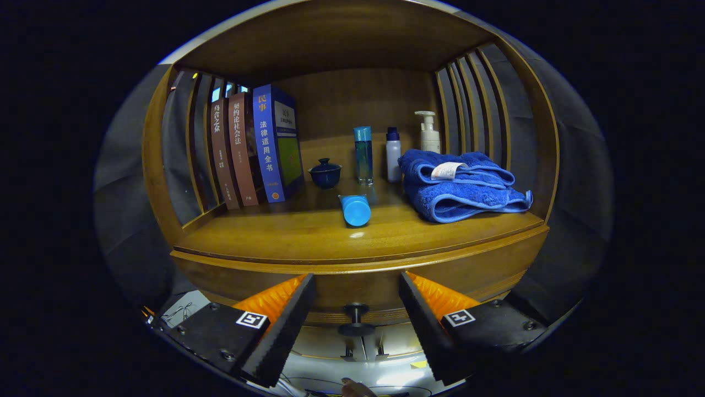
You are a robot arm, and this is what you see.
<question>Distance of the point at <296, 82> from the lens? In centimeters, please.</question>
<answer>37.0 cm</answer>
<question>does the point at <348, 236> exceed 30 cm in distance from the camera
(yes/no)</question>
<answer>no</answer>
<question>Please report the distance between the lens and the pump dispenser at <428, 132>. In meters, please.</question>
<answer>0.347 m</answer>
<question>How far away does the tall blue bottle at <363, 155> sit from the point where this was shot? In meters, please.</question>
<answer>0.384 m</answer>
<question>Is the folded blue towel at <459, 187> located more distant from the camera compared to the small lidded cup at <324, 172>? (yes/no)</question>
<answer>no</answer>
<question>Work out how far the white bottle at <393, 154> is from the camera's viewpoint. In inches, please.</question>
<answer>14.8 in</answer>
